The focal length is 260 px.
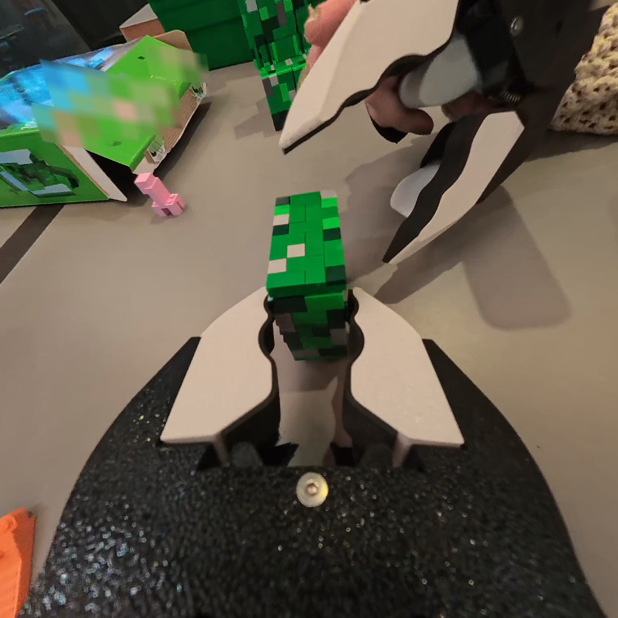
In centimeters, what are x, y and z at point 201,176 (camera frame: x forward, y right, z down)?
(29.1, -12.0, -14.8)

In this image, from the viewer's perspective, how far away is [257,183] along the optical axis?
263mm

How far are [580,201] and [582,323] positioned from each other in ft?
0.322

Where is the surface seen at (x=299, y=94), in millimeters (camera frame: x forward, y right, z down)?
(108, -4, -90)

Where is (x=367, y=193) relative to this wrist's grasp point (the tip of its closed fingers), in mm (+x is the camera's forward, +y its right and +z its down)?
(81, 51, -91)

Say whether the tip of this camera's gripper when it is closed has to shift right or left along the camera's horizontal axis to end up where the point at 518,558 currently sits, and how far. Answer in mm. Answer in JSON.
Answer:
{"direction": "right", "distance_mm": 33}

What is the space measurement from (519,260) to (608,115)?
0.471 ft

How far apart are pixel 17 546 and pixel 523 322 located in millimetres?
298

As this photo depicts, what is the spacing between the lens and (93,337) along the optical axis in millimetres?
206

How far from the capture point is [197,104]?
34.1 centimetres

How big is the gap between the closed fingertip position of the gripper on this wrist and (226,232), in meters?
0.134

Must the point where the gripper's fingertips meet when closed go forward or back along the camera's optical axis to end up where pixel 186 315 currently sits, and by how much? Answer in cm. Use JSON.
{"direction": "forward", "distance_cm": 5.5}

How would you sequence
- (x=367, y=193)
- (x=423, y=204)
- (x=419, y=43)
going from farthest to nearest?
(x=367, y=193) → (x=423, y=204) → (x=419, y=43)

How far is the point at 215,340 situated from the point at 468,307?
14.8 centimetres

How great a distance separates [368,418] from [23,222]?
45.9 cm

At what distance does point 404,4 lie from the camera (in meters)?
0.099

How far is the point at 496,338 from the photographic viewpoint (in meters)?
0.147

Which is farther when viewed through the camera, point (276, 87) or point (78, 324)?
point (276, 87)

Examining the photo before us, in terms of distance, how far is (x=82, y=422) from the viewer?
0.562 feet

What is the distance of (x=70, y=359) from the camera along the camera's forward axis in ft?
0.653

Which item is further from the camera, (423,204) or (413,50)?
(423,204)

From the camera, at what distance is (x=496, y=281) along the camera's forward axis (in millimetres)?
164

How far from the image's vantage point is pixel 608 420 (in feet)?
0.394

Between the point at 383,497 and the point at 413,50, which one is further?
the point at 413,50

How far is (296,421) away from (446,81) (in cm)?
20.1

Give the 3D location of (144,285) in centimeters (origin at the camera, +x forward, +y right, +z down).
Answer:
(22.2, -14.1, -2.0)

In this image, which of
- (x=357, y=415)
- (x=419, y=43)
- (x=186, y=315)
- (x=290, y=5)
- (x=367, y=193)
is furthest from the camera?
(x=290, y=5)
